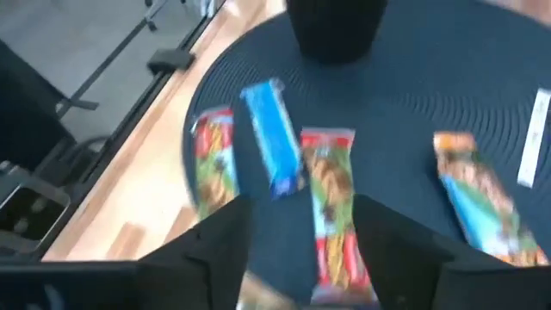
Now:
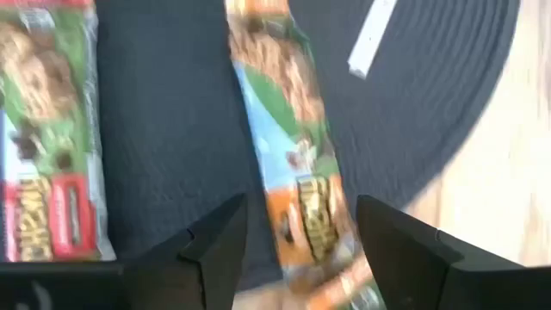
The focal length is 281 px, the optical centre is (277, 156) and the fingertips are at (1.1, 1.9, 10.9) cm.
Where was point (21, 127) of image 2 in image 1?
[324, 207]
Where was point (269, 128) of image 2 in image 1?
[477, 216]
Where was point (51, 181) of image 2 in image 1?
[344, 236]
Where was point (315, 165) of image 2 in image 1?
[518, 240]
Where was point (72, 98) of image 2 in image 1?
[349, 191]
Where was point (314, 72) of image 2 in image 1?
[499, 184]
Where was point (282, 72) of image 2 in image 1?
[480, 183]
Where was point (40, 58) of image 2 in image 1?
[333, 171]
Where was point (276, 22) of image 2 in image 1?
[467, 154]
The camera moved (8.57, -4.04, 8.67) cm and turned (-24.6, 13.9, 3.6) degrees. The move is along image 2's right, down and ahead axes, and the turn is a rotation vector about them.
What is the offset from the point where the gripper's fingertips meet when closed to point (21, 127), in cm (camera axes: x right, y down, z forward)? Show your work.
Same point in image 1: (324, 207)
Lens distortion: small
Corrected for the turn = (324, 207) rotated by (24.6, -13.9, -3.6) degrees = (254, 83)
Disparity in x = 254 − 21 = 233 px
Pixels from centre = 254 − 277 = -23 px
Depth = (focal length × move right − pixels from centre × move ahead) / disparity = (281 × 8.57 − (-23) × 8.67) / 233 = (2408.17 − (-199.41)) / 233 = 2607.58 / 233 = 11.2 cm
Right of the camera = (x − centre x) × depth / focal length = (21 − 277) × 11.2 / 281 = -10.2 cm
Down from the camera = (y − centre y) × depth / focal length = (127 − 156) × 11.2 / 281 = -1.2 cm
Offset = (right, down, depth) − fingertips = (-10.2, -1.2, 11.2) − (1.1, 1.9, 10.9) = (-11.3, -3.1, 0.3) cm
Would the fingertips close on that exact spot? no
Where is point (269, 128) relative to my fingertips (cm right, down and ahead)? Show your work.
Same point in image 1: (477, 216)
Lens distortion: small
Corrected for the turn = (477, 216) rotated by (24.6, -13.9, -3.6) degrees = (388, 84)
Disparity in x = 388 − 269 = 119 px
Pixels from centre = 388 − 277 = 111 px
Depth = (focal length × move right − pixels from centre × move ahead) / disparity = (281 × 8.57 − 111 × 8.67) / 119 = (2408.17 − 962.37) / 119 = 1445.8 / 119 = 12.1 cm
Right of the camera = (x − centre x) × depth / focal length = (269 − 277) × 12.1 / 281 = -0.3 cm
Down from the camera = (y − centre y) × depth / focal length = (128 − 156) × 12.1 / 281 = -1.2 cm
Offset = (right, down, depth) − fingertips = (-0.3, -1.2, 12.1) − (1.1, 1.9, 10.9) = (-1.4, -3.1, 1.2) cm
Would the fingertips close on that exact spot? no
